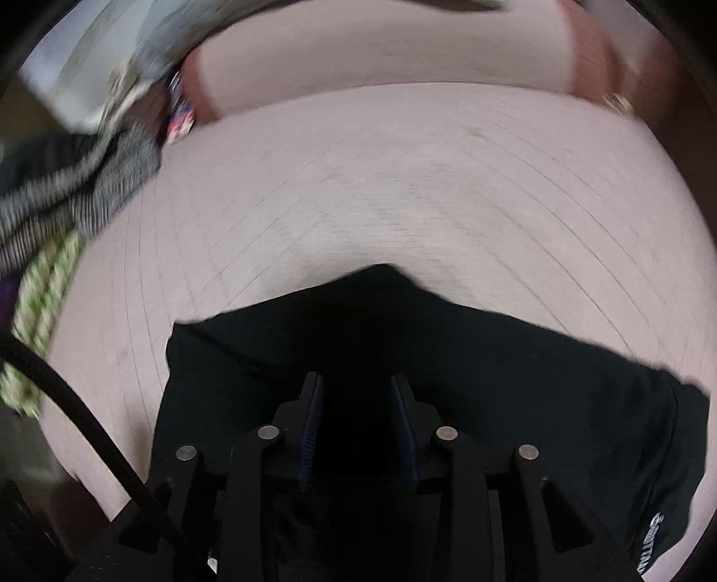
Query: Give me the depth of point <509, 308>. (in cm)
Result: 14.3 cm
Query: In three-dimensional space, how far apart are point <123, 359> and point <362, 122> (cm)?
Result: 36.0 cm
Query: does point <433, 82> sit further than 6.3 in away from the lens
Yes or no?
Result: yes
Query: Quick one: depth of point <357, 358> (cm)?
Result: 13.9 cm
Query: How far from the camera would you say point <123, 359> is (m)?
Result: 0.214 m
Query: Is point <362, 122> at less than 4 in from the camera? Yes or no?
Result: no
